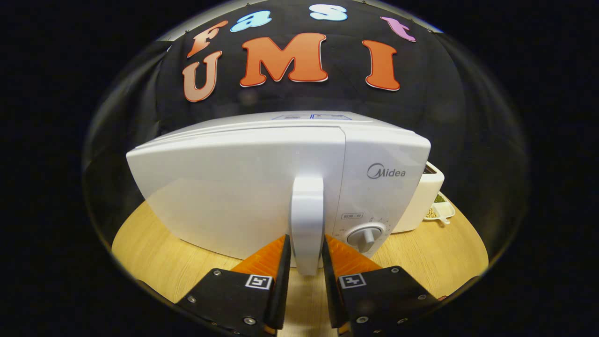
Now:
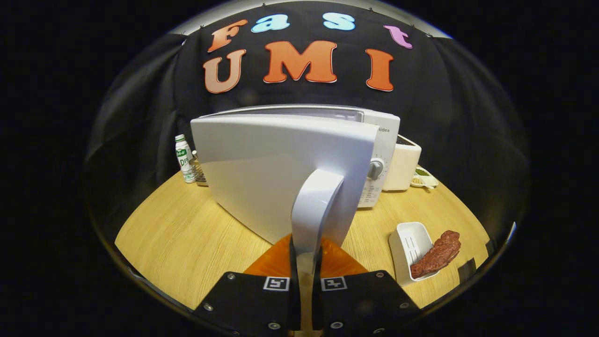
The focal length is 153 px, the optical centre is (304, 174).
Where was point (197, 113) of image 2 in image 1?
[179, 124]
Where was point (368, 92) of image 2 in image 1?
[369, 92]
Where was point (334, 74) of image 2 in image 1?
[324, 70]
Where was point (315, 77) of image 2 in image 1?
[301, 76]
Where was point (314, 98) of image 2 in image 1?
[301, 101]
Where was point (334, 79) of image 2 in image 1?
[324, 77]
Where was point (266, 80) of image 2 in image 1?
[243, 84]
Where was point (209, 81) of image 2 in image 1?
[187, 88]
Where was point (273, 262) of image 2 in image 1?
on the gripper
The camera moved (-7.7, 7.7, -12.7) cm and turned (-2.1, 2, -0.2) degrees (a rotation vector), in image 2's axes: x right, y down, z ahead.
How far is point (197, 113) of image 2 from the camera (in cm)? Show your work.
In image 1: (179, 124)
Lens distortion: too large to triangulate
Depth by eye ≈ 69.3 cm
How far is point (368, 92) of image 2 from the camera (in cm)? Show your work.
In image 1: (369, 92)
Lens distortion: too large to triangulate
Depth by eye ≈ 57.9 cm
